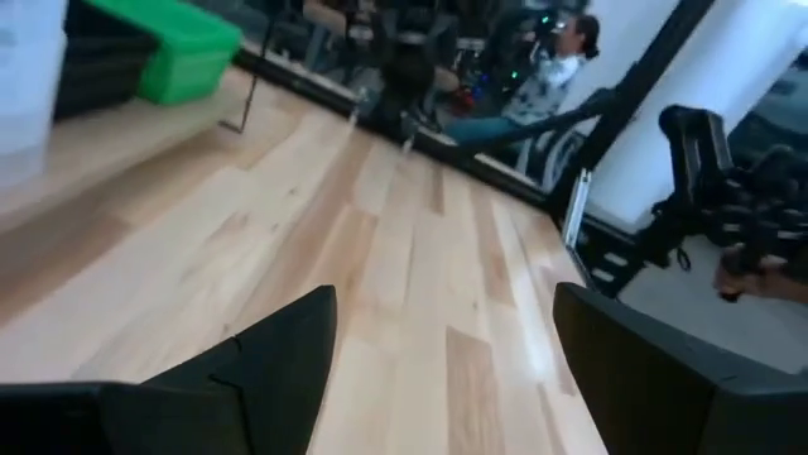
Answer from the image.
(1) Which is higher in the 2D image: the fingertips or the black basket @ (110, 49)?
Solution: The black basket @ (110, 49) is higher in the 2D image.
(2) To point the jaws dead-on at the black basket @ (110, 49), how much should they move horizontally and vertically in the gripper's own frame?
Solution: You'd move 23 centimetres left and 8 centimetres up.
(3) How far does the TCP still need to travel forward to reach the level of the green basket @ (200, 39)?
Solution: I'd say 31 centimetres.
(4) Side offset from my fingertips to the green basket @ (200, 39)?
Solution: It comes to 20 centimetres left.
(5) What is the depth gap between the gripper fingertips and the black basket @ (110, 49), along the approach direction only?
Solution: 22 centimetres.
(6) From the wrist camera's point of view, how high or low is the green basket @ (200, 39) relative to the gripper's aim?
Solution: The green basket @ (200, 39) is 9 centimetres up.
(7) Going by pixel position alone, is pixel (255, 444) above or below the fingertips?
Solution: Pixel (255, 444) appears below the fingertips in the photo.
